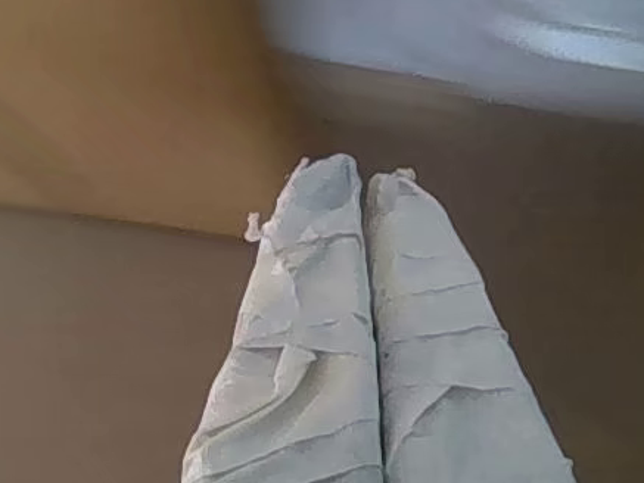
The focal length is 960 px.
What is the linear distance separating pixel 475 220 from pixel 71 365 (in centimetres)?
30.9

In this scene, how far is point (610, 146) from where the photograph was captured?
2.299 ft

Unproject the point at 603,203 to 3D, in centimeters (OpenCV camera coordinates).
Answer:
(19.9, -2.7, 69.2)

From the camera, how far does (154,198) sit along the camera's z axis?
62.8 centimetres

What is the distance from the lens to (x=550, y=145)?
27.67 inches

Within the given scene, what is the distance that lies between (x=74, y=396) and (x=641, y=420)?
1.291 ft

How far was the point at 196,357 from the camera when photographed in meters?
0.679

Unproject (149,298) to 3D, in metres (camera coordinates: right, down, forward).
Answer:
(-0.126, 0.041, 0.691)

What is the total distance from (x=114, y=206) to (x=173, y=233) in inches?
2.33

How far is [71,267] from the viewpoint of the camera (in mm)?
698

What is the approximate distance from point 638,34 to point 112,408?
442 mm

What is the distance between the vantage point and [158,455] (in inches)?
26.27

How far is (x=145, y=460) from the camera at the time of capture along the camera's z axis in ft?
2.191

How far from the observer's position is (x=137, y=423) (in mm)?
673

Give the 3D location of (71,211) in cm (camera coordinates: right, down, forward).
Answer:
(-18.2, -2.2, 68.4)

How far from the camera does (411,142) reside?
0.707 meters

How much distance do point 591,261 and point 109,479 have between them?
14.62 inches
